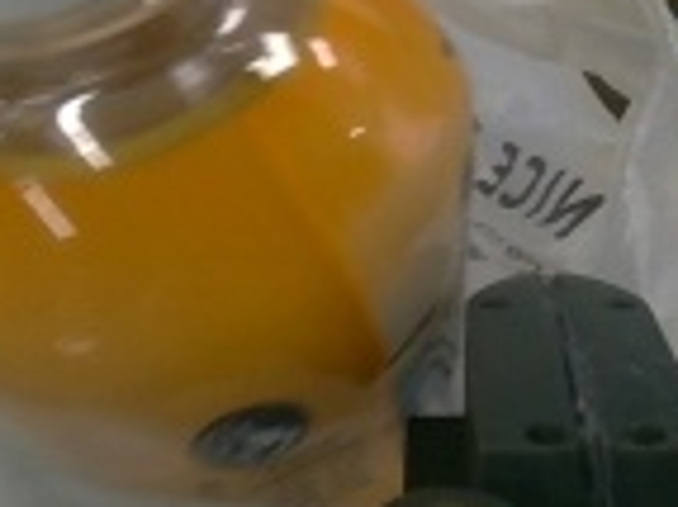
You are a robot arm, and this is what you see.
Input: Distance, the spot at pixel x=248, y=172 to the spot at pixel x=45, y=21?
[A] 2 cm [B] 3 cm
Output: [A] 2 cm
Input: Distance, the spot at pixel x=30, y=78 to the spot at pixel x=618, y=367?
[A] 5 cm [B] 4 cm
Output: [A] 5 cm
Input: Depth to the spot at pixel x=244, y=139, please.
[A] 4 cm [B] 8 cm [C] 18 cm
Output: [B] 8 cm
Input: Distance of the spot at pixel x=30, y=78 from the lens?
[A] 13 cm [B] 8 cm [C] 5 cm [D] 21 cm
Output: [B] 8 cm
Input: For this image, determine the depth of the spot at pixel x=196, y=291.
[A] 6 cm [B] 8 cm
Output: [B] 8 cm
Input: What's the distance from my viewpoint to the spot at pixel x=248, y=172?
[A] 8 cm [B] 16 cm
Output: [A] 8 cm
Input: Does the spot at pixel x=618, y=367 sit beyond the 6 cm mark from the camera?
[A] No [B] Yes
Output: [B] Yes
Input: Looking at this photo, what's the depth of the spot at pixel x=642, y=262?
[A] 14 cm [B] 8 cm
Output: [A] 14 cm
